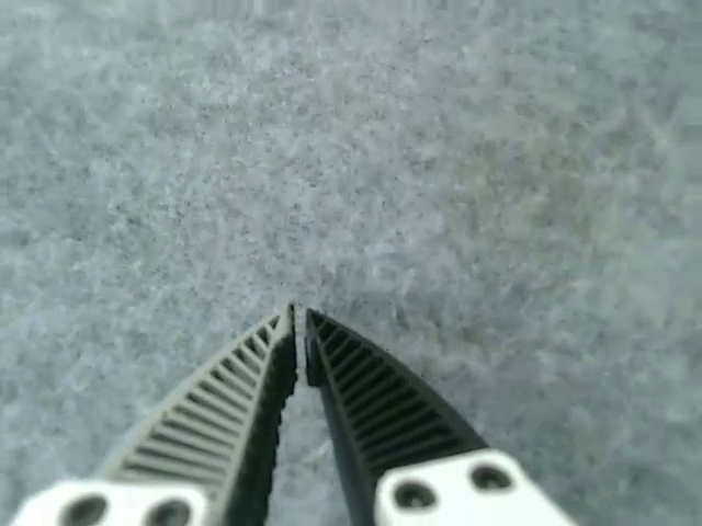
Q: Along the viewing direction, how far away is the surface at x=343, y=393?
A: The surface at x=343, y=393 sits about 3.9 in away.
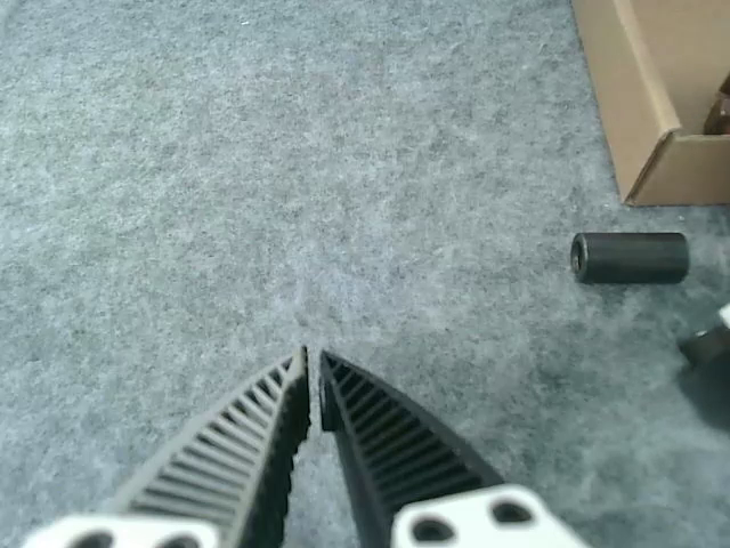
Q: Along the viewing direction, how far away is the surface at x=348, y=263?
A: The surface at x=348, y=263 sits about 8.3 in away.
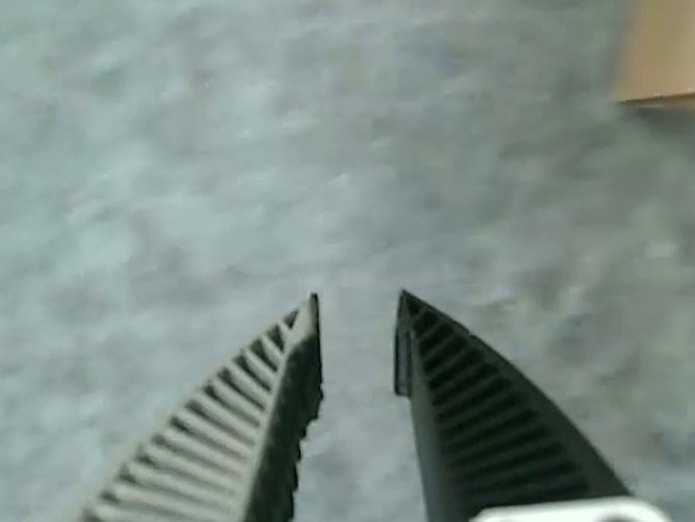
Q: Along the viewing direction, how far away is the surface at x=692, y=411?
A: The surface at x=692, y=411 sits about 7.0 in away.
